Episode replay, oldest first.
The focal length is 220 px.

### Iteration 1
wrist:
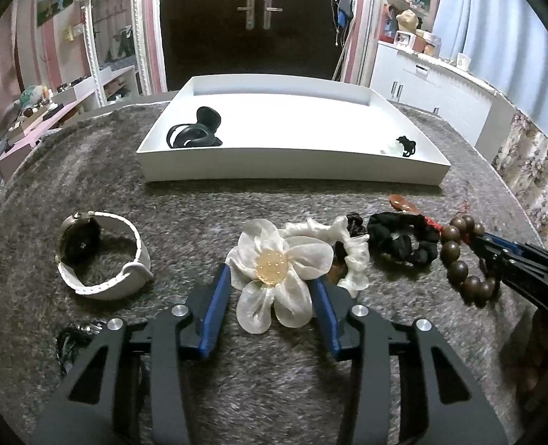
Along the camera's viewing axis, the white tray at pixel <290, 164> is 18 centimeters out.
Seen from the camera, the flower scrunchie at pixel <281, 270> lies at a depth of 12 centimeters.
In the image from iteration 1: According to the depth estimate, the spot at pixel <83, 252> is 12 centimeters from the camera.
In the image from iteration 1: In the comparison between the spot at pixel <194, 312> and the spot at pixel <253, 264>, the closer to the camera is the spot at pixel <194, 312>.

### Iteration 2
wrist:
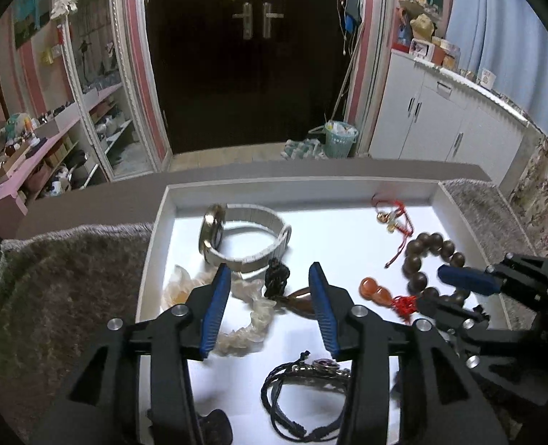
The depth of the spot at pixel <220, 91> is 133 centimeters.
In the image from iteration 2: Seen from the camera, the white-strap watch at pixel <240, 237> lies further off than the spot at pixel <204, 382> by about 8 centimeters.
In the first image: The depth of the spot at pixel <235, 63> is 136 centimeters.
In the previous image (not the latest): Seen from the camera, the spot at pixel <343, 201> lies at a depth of 18 centimeters.
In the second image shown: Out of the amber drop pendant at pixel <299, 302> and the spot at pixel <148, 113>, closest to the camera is the amber drop pendant at pixel <299, 302>.
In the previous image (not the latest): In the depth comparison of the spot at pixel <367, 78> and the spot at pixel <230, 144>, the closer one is the spot at pixel <230, 144>.
